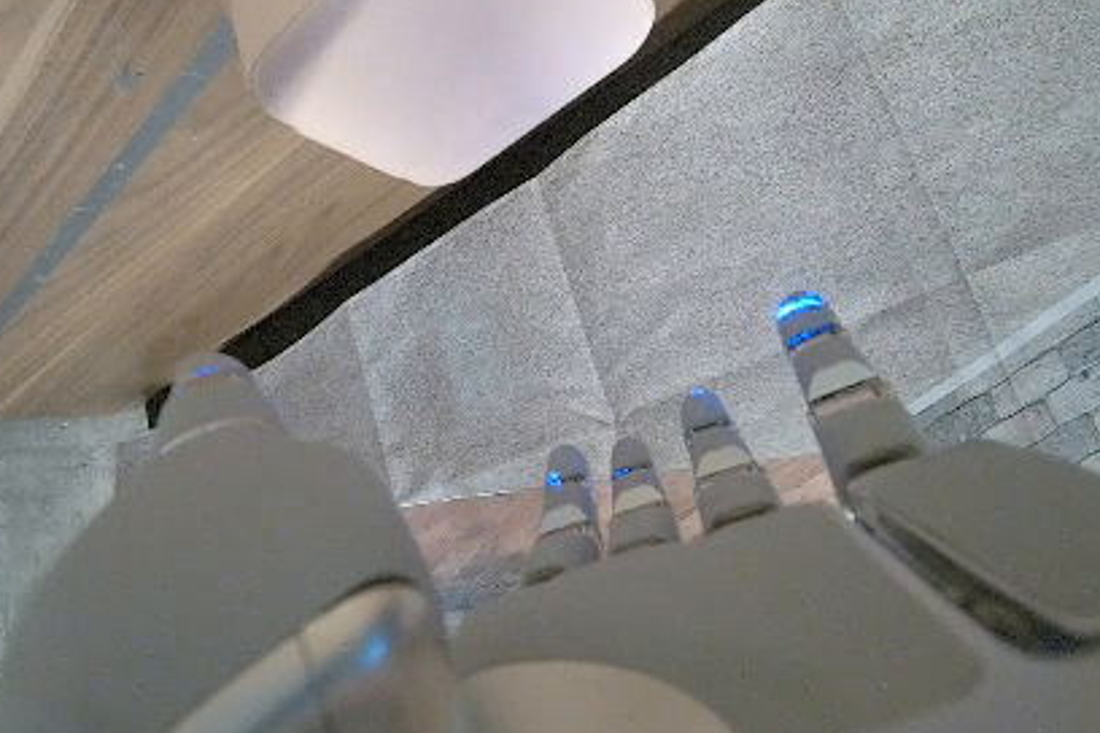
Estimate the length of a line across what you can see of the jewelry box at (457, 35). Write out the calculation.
Physical span ~ 11.7 cm
Opposite edges: (233, 35), (648, 35)
Span in pixels = 648 - 233 = 415 px
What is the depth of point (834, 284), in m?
0.36
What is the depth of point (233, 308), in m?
0.70
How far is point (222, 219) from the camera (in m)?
0.53
